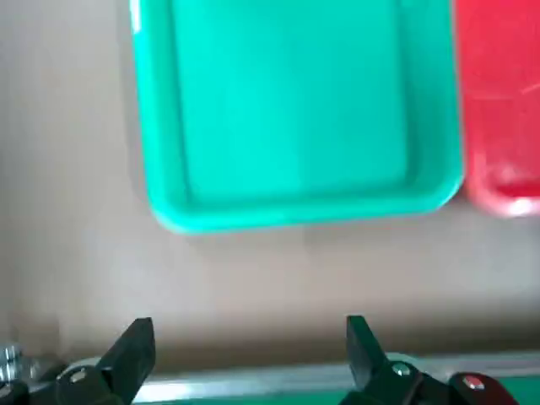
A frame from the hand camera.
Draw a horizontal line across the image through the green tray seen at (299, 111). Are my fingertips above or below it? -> below
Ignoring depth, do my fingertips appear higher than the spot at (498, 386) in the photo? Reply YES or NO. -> YES
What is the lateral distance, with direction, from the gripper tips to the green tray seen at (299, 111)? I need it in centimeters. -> 3 cm right
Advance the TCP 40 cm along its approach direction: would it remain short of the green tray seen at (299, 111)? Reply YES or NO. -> NO
